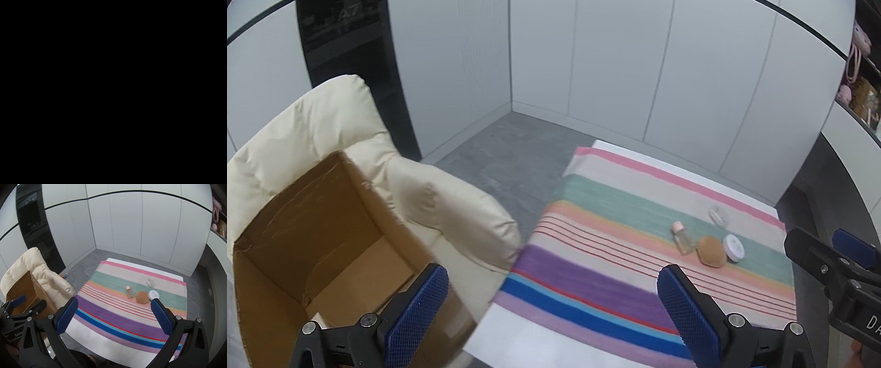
**Question:** what depth is the white table at (91,339) at
(in meters) Just the number.
**Answer:** 0.263

**Question:** Tell me the distance between the camera and the spot at (154,238). (in meters) Just the number.
**Answer:** 1.006

**Question:** Which one's further back, the spot at (165,208) or the spot at (111,290)?
**Answer:** spot at (165,208)

**Question:** If I'm looking through this camera, how far away is the bottle at (129,292)? (in meters) Just the number.
**Answer:** 0.416

**Question:** Tell me by how much the spot at (115,215) is farther from the camera than the spot at (40,248). (in meters) Just the number.
**Answer:** 0.284

**Question:** camera to the spot at (110,324) distance pls
(in meters) Just the number.
**Answer:** 0.312

**Question:** depth of the spot at (124,331)
(in meters) Just the number.
**Answer:** 0.285

**Question:** Checking: how far is the bottle at (129,292) from the white table at (91,339)? (in meters) Just the number.
**Answer:** 0.284

